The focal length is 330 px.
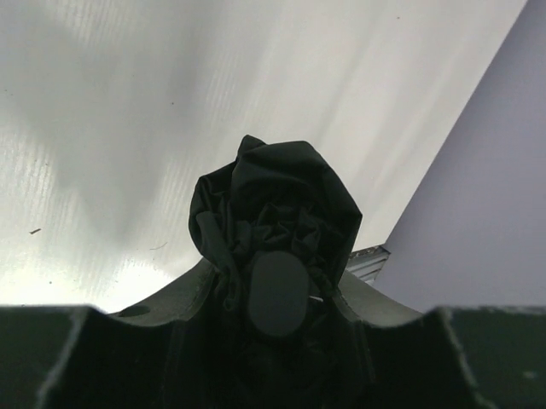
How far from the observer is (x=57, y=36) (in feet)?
0.48

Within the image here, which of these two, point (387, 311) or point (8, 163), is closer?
point (387, 311)

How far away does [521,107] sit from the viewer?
2.103 feet

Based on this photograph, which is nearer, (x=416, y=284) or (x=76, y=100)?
(x=76, y=100)

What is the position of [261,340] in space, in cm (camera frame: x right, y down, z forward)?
(-0.3, 3.3, 8.0)

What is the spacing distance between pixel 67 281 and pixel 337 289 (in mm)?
201

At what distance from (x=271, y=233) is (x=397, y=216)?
64.9 centimetres

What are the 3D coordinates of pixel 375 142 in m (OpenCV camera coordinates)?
(0.131, -0.078, 0.430)

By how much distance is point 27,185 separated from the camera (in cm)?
16.8

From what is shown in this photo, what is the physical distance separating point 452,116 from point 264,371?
0.65 metres

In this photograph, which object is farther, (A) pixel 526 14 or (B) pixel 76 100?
(A) pixel 526 14

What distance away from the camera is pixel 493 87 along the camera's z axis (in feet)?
2.19

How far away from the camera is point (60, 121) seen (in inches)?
6.47

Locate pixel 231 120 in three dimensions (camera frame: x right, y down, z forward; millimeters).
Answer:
(-32, -60, 242)

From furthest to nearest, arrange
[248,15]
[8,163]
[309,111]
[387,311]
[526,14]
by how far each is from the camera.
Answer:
[526,14], [309,111], [248,15], [8,163], [387,311]

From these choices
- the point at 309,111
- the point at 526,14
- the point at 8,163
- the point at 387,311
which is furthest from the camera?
the point at 526,14

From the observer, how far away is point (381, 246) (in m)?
0.81

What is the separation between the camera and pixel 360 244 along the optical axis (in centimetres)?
61.2

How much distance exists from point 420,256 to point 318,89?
0.59 metres

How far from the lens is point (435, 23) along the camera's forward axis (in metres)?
0.38

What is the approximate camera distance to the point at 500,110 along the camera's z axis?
0.66 meters

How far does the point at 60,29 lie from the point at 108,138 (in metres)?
0.06
